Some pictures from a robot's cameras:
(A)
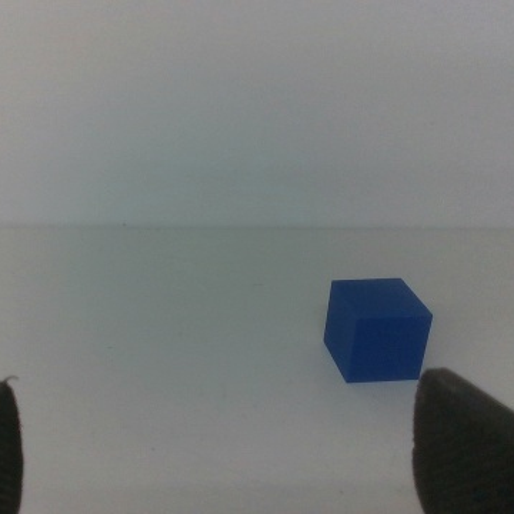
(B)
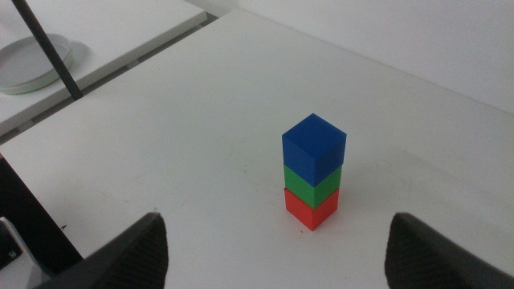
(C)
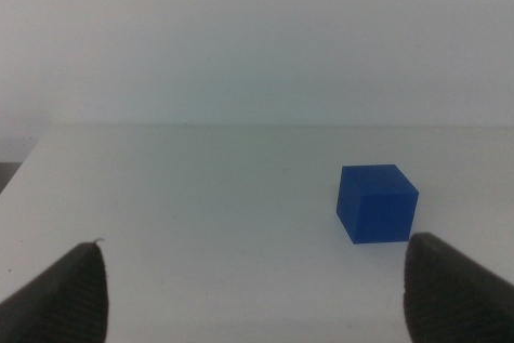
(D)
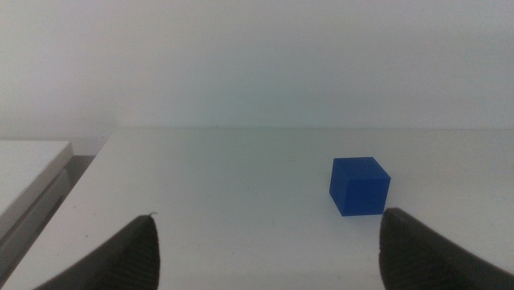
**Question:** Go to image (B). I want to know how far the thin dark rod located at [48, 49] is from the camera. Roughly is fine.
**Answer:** About 64cm

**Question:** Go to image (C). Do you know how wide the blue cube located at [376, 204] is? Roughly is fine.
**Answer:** About 7cm

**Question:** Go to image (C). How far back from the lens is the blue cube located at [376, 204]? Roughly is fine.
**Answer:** About 41cm

